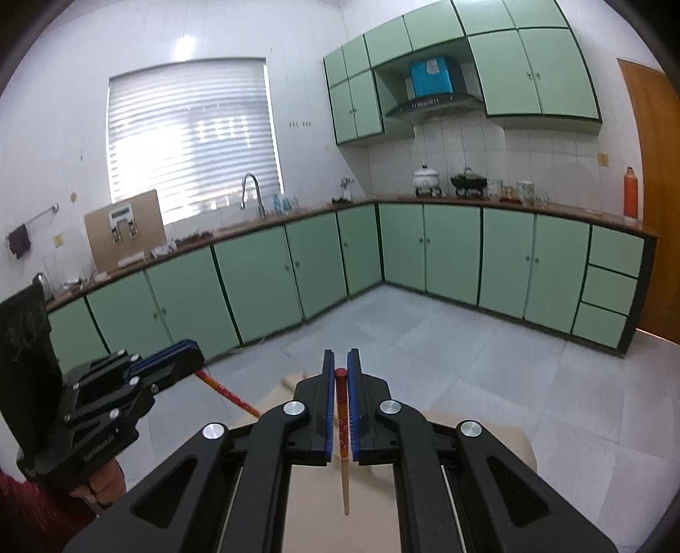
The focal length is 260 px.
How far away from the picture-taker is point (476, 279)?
1.65m

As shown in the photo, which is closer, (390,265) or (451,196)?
(451,196)

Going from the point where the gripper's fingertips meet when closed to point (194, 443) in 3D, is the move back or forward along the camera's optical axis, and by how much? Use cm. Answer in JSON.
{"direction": "back", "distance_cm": 7.3}

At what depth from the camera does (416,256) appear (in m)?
2.03

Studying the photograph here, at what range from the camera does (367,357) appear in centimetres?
148.7

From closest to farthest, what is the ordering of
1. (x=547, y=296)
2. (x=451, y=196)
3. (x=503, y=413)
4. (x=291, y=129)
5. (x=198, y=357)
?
(x=198, y=357)
(x=503, y=413)
(x=547, y=296)
(x=451, y=196)
(x=291, y=129)

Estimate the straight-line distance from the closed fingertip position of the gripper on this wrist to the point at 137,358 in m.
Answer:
0.14

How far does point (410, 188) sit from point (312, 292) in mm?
1478

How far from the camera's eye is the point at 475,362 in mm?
1268

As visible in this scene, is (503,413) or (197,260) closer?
(503,413)

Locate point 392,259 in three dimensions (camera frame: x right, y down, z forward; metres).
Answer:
(0.460, -0.260, 2.246)

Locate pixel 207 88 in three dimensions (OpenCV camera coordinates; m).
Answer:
(-1.094, -1.661, 1.460)

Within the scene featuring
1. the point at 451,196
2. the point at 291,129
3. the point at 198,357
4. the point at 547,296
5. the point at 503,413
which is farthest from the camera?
the point at 291,129

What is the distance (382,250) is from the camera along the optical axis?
7.549 ft

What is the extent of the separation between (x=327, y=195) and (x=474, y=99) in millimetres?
1640

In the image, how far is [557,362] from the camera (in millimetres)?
1059

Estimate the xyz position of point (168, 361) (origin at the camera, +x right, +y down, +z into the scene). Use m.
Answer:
(-0.104, 0.044, 0.129)

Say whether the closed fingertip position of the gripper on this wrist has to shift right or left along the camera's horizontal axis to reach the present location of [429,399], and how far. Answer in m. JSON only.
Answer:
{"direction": "right", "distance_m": 0.424}

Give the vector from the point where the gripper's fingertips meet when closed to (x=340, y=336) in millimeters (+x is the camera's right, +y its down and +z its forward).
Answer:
(3, 279, 1593)

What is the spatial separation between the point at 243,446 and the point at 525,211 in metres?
1.67

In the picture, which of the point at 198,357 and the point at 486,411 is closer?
the point at 198,357

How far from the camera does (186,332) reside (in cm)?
140.6

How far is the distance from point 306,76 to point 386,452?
9.493ft

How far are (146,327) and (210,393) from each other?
0.55 metres

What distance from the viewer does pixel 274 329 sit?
1789mm

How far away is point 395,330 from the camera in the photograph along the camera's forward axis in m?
1.71

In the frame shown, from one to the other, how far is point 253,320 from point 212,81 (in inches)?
79.55
